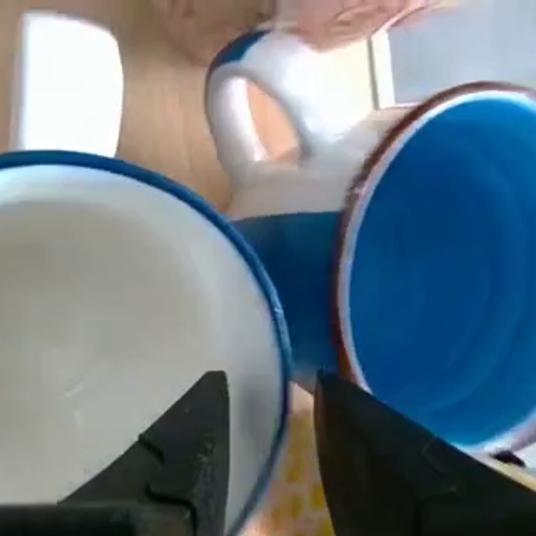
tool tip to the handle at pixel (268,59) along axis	42 millimetres.
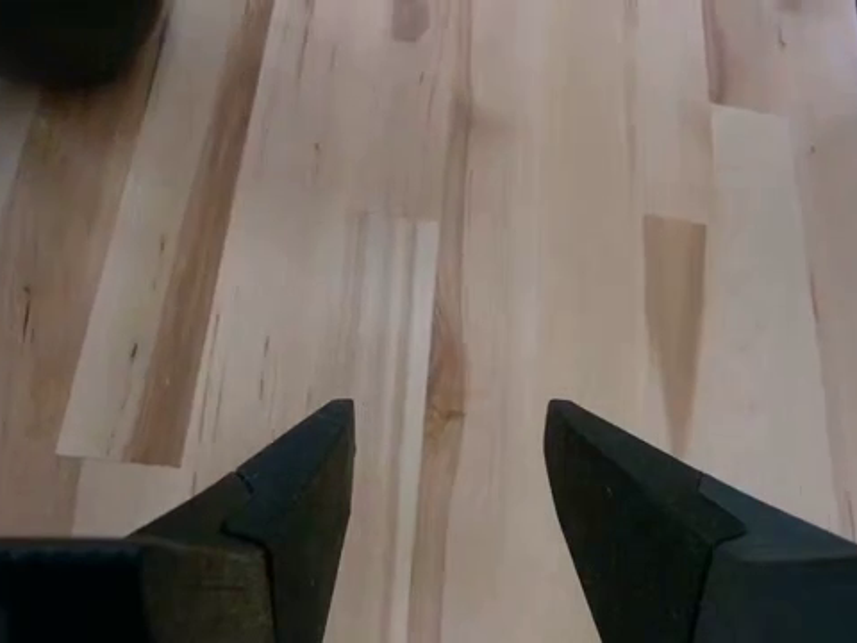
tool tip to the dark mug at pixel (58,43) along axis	140 millimetres.
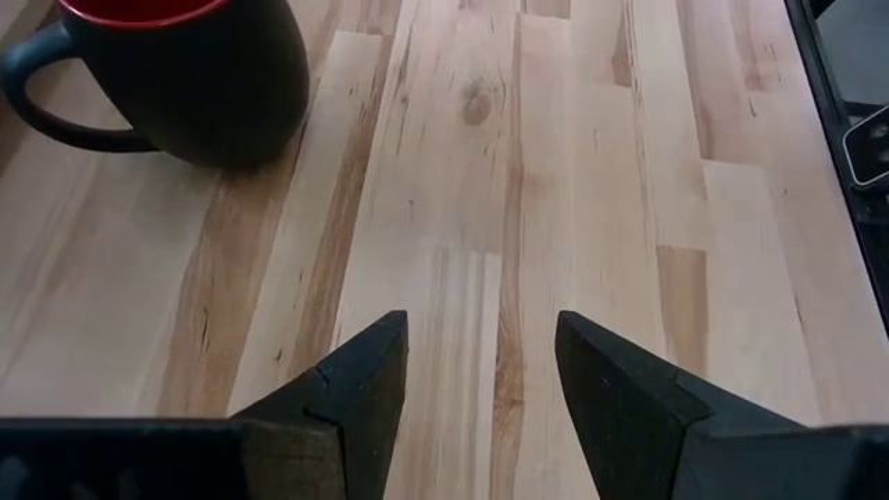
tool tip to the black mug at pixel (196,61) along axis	119 millimetres.
